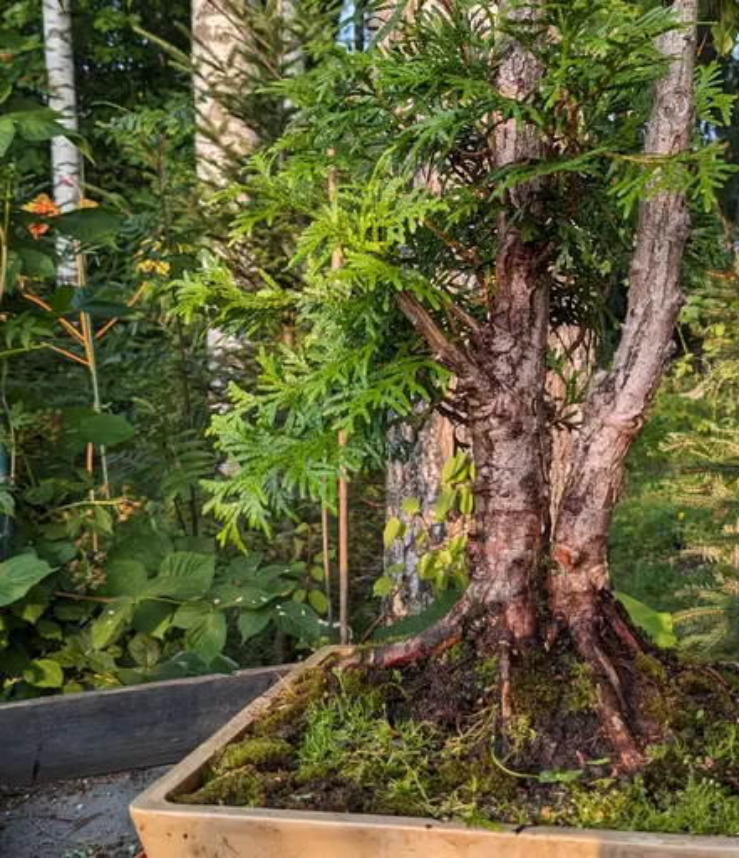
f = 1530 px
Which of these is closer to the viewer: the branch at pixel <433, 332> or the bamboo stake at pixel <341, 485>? The branch.
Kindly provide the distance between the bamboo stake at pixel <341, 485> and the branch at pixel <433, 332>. 0.59 m.
